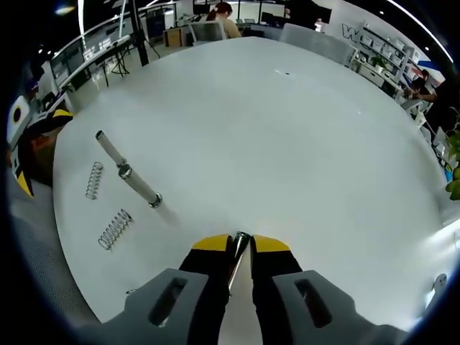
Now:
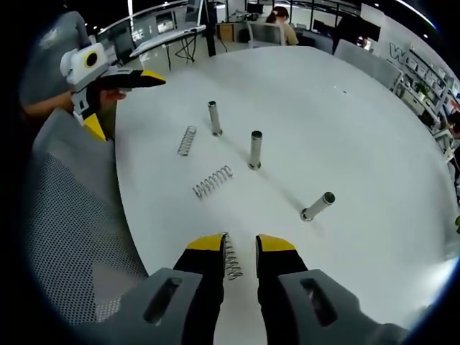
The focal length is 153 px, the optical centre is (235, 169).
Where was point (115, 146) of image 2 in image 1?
[53, 191]
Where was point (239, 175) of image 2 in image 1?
[140, 217]
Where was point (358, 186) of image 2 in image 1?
[313, 198]
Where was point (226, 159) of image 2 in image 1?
[128, 197]
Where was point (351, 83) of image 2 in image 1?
[298, 64]
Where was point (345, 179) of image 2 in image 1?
[290, 193]
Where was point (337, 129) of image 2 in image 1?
[276, 121]
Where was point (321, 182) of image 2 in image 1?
[250, 209]
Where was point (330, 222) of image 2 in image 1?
hidden
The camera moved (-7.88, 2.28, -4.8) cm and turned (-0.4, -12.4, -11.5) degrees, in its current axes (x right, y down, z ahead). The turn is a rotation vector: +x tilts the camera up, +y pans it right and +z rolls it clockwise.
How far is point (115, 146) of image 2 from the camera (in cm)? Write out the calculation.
Match in image 1: (53, 191)
Lens distortion: too large to triangulate
Depth by eye ≈ 24.4 cm
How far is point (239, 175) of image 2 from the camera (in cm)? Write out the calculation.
Match in image 1: (140, 217)
Lens distortion: too large to triangulate
Depth by eye ≈ 19.3 cm
